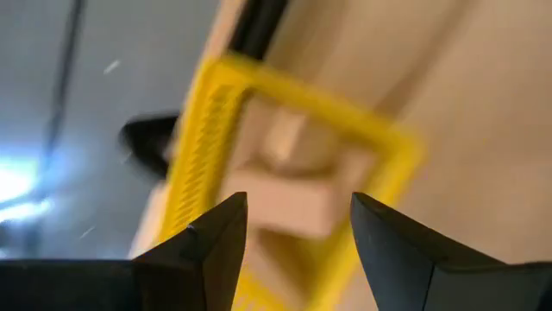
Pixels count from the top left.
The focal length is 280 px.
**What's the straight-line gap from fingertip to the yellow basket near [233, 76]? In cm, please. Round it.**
9 cm

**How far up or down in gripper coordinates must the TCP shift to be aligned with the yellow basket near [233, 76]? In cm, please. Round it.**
up 4 cm

